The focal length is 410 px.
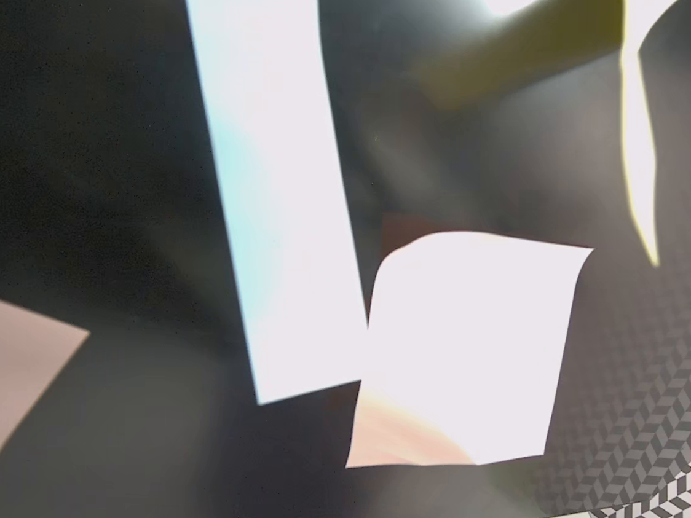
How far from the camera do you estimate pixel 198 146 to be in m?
0.099

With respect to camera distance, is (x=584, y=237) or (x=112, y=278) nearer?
(x=112, y=278)

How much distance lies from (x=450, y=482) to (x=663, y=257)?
0.151 meters

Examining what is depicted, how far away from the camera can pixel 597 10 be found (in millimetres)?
111

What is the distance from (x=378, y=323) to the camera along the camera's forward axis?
14.0 cm

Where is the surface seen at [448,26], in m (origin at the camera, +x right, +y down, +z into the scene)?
(0.026, -0.052, 0.102)

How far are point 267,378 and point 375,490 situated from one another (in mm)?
84

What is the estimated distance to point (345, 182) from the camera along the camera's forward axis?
11.4cm

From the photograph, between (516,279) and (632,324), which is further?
(632,324)

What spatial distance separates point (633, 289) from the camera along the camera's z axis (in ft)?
0.604

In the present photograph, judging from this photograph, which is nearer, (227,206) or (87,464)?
(227,206)

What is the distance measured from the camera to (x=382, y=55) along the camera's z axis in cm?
10.1

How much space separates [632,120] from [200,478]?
19.1cm

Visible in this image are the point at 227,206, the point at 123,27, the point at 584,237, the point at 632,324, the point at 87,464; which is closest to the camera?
the point at 123,27

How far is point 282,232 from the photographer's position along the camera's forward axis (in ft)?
0.378

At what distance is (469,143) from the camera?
0.393 feet

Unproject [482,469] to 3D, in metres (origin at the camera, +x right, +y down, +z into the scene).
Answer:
(0.074, 0.106, 0.204)

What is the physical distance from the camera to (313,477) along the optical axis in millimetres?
162

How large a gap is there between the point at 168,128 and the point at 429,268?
0.081 meters

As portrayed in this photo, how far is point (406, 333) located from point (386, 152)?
63 mm

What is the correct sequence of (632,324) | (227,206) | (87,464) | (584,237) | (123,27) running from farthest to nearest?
(632,324)
(584,237)
(87,464)
(227,206)
(123,27)

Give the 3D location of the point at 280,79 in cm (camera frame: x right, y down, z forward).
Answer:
(-1.3, -3.6, 9.8)

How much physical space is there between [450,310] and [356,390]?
0.146 feet
